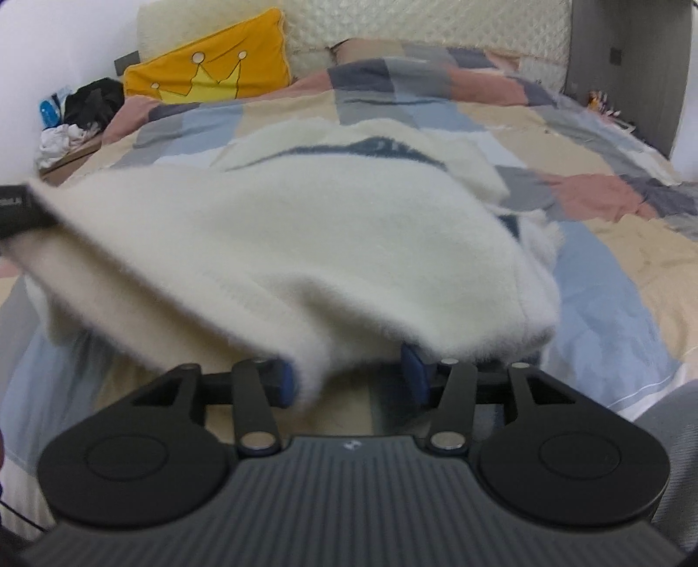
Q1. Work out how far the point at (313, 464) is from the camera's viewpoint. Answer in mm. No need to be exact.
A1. 50

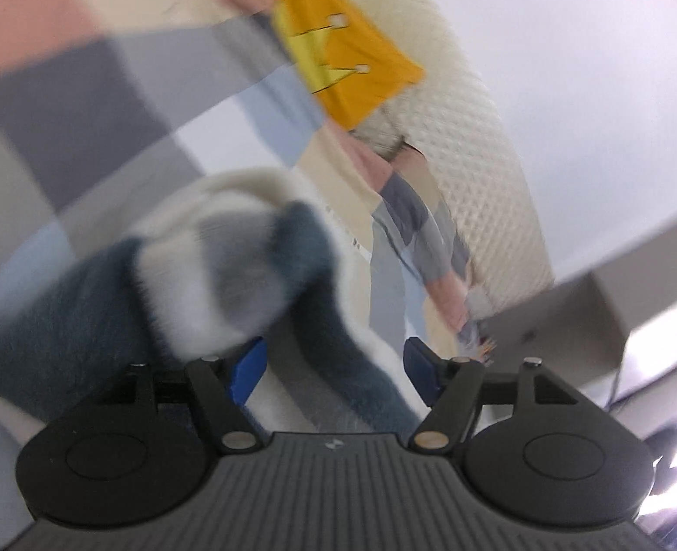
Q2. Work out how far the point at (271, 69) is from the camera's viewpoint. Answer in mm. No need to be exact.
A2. 554

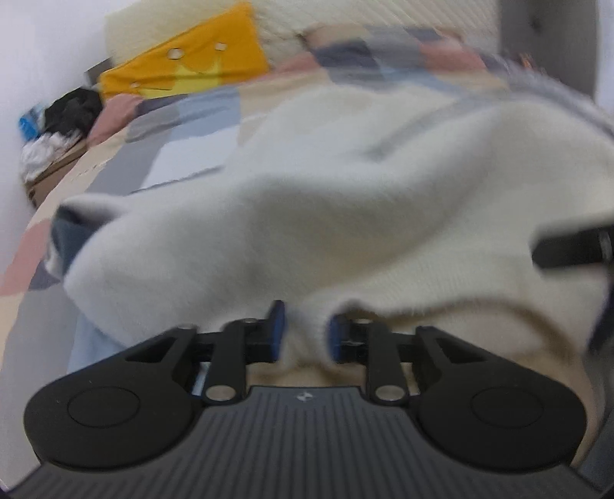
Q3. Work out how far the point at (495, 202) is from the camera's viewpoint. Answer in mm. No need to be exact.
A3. 135

